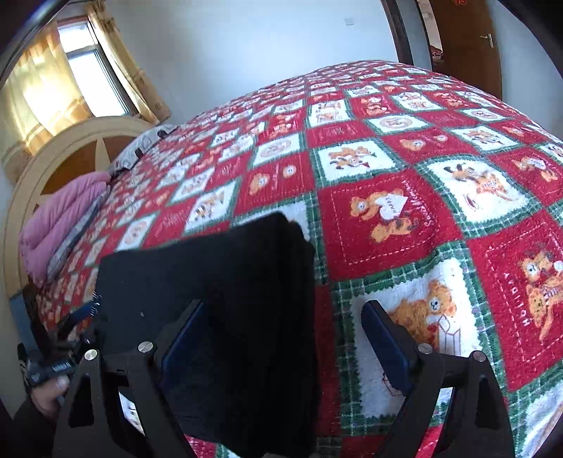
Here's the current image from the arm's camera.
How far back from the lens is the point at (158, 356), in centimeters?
About 6.3 cm from the camera.
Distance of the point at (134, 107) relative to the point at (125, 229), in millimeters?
My estimate is 1835 mm.
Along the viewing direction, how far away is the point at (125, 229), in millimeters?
Looks like 347 mm.
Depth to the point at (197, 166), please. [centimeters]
Maybe 43.1 cm.
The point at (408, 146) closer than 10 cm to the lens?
no
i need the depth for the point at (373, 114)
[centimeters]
Roughly 31.3 cm.
